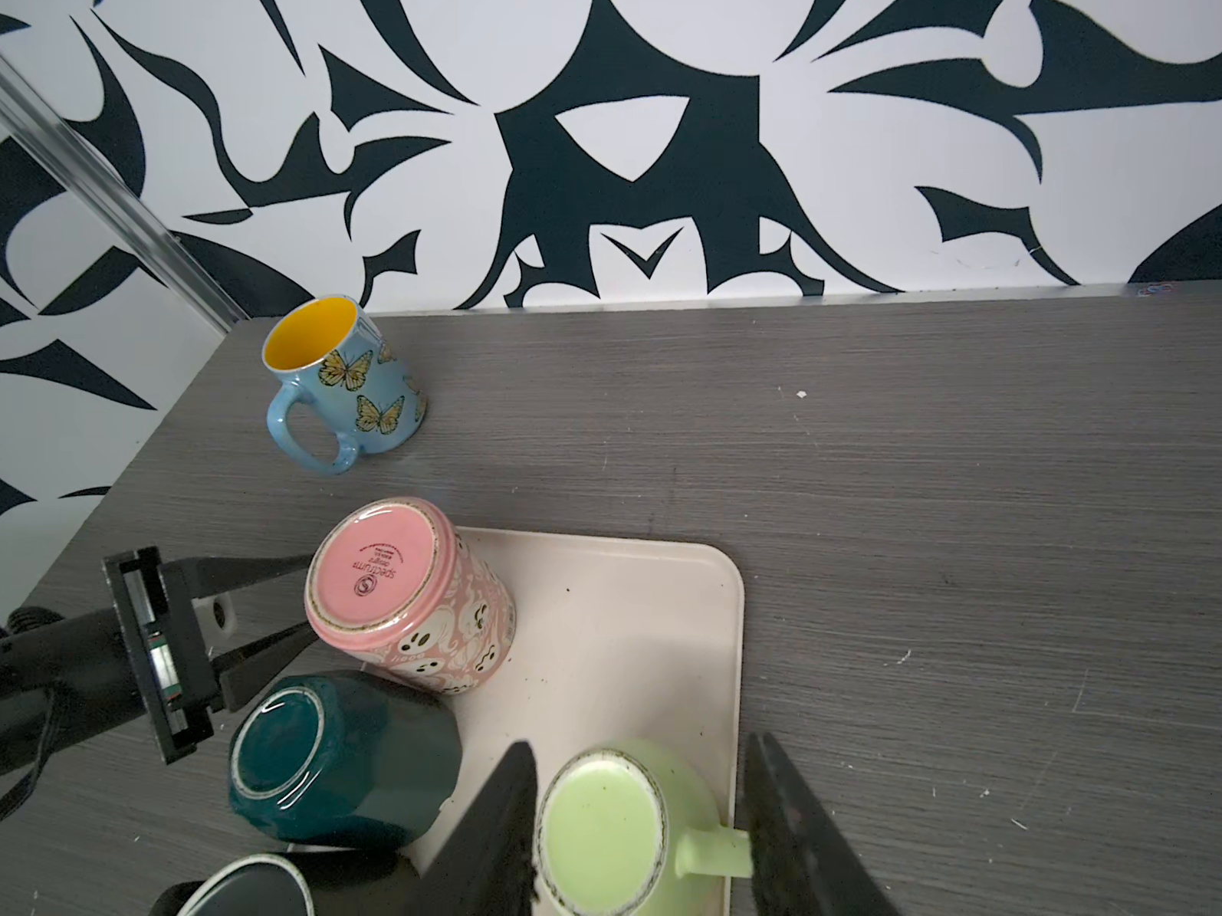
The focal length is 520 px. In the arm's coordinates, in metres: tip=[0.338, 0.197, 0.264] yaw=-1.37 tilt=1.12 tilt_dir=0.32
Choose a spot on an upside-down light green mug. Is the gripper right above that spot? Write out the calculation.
Upside-down light green mug: at (608, 825)
Going straight down, the gripper lands at: (727, 822)
Gap right in the image ≈ -0.047 m
Gap up in the image ≈ -0.002 m
Image right, in the arm's axes = (cos(yaw), sin(yaw)) = (cos(-1.37), sin(-1.37)) = (0.199, -0.980)
Image up, in the arm's axes = (-sin(yaw), cos(yaw)) = (0.980, 0.199)
Move = gap right × image right + gap up × image up = -0.047 × (0.199, -0.980) + (-0.002) × (0.980, 0.199) = (-0.011, 0.046) m
Goal = tip + move = (0.338, 0.197) + (-0.011, 0.046) = (0.327, 0.243) m
Length of the move = √((-0.011)² + 0.046²) = 0.047 m
Lined up (within 0.02 m)? 0.047 ≥ 0.02, so no
